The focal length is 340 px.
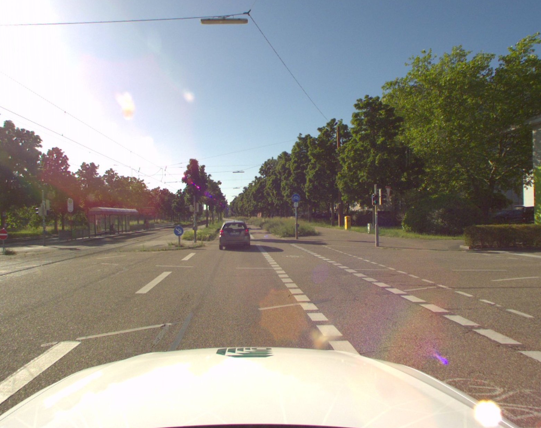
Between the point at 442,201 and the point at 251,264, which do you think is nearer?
the point at 251,264

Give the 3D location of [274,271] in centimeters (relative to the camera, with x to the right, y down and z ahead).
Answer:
(7, 168, 1002)

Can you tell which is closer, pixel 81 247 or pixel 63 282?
pixel 63 282

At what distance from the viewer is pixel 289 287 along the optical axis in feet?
25.5

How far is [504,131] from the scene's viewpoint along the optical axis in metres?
29.3

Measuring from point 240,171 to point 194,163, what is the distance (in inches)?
730

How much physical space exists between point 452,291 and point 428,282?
99 cm

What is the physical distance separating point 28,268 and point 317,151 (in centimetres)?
3136

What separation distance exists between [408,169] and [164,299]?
25.0 m

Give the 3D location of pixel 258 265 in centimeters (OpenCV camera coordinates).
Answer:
(-44, 171, 1128)

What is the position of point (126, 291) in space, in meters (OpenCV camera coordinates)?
(-3.26, 1.74, 7.31)

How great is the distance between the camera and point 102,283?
8.30 m

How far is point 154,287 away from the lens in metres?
7.83

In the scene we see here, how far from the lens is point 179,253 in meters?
15.7

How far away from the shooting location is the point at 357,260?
12.7 m

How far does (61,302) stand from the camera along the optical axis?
6.34m

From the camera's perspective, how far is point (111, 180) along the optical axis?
72.0 m

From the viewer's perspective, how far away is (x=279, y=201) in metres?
70.9

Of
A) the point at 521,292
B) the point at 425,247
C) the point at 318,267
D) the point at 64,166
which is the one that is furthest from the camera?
the point at 64,166

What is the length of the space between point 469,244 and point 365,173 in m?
10.2

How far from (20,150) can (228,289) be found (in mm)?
41840

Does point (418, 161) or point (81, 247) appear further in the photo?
point (418, 161)

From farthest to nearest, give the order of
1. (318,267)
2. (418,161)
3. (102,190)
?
(102,190)
(418,161)
(318,267)
